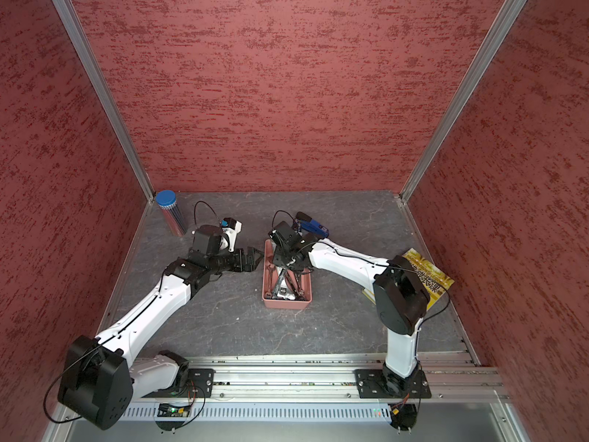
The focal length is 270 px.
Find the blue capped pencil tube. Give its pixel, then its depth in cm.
(166, 200), 93.7 cm
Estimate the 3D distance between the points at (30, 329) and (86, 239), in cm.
28.0
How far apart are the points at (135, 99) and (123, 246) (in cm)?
55.1
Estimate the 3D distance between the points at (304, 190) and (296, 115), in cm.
38.3
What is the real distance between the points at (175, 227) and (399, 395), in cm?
88.6
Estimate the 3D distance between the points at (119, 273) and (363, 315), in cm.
90.9
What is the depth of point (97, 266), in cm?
88.3
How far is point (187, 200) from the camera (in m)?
1.22
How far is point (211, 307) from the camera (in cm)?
89.8
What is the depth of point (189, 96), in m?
0.91
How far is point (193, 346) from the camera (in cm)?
82.2
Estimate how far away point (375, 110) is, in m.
0.95
